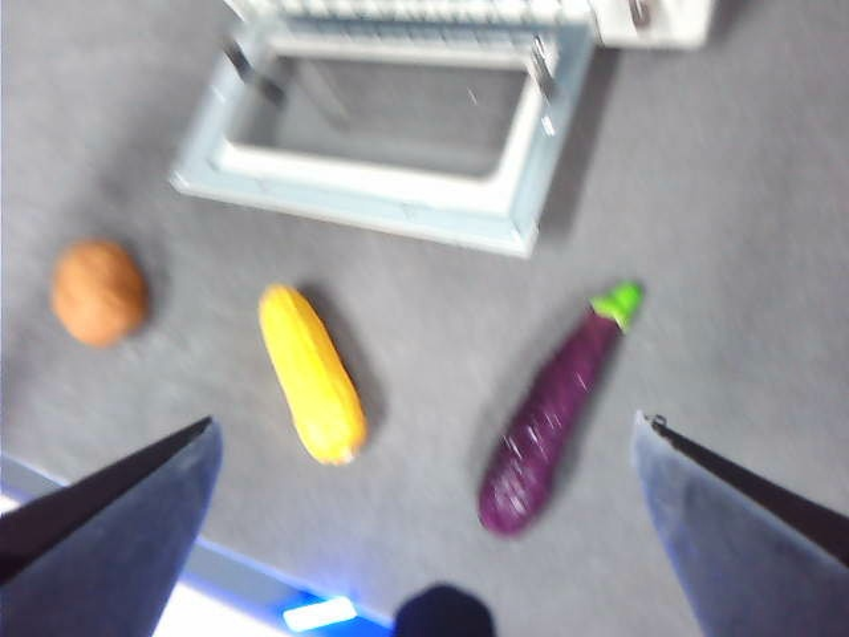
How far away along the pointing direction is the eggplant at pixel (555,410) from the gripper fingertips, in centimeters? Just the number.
19

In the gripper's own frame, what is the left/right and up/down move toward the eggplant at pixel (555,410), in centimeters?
right 7, down 11

